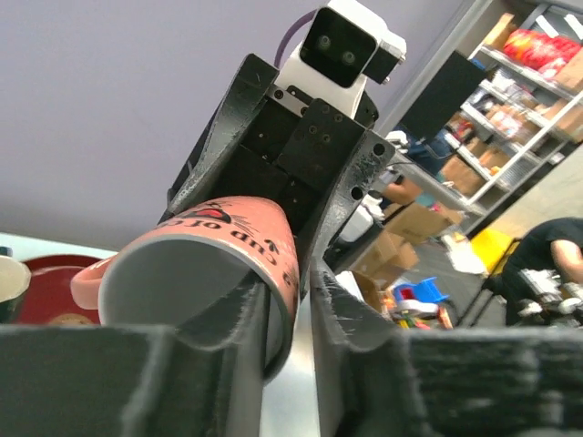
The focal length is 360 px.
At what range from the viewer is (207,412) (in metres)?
0.048

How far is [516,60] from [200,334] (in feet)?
15.210

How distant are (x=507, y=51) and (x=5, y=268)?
15.242ft

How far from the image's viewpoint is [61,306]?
0.609 m

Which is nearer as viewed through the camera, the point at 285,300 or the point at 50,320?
the point at 285,300

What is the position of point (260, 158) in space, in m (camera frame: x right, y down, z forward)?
(-0.022, -0.037, 0.224)

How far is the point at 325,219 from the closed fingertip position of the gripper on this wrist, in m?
0.049

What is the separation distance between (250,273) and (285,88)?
149 mm

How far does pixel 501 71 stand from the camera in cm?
391.5

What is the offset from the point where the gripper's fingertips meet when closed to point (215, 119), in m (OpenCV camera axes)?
(-0.042, -0.072, 0.047)

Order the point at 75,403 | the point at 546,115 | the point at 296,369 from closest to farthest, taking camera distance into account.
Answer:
the point at 75,403, the point at 296,369, the point at 546,115

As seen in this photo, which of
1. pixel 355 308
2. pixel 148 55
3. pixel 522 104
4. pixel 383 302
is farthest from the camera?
pixel 522 104

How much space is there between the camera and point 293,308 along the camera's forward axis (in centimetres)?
12.2

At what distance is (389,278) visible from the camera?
2.135 m

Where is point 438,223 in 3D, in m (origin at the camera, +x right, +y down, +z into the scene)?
(1.164, 0.049, 2.865)

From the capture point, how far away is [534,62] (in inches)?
140.27

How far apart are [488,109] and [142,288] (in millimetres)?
4604

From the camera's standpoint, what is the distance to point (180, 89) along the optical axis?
630mm

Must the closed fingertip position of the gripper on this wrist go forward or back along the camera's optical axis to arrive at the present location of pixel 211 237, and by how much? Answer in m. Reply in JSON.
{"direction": "back", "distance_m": 0.034}

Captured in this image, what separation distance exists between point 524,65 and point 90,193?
4303 millimetres

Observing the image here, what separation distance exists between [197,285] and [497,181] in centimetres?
429.2

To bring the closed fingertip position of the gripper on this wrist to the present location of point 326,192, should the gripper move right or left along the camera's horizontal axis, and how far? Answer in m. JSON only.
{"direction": "right", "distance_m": 0.022}

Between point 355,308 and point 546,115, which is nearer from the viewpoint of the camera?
point 355,308

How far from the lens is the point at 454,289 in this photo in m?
3.218

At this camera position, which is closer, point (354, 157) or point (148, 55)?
point (354, 157)

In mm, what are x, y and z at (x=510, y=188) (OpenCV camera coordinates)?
(2276, -307, 3719)

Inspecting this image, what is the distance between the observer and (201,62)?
0.607 metres
